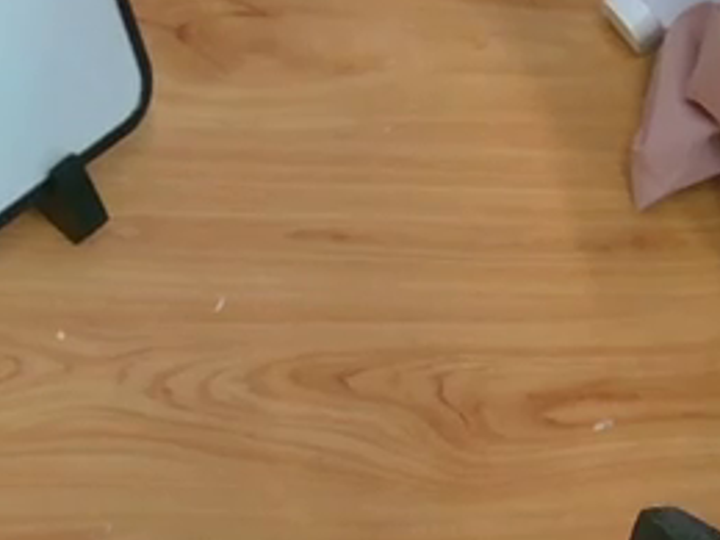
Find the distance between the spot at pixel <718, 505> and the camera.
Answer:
19.4 inches
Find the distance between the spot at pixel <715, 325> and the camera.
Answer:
21.4 inches
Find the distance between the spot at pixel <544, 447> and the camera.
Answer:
19.1 inches
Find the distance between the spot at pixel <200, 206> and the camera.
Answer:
19.6 inches
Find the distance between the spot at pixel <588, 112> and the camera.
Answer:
23.3 inches
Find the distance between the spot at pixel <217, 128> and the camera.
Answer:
20.5 inches
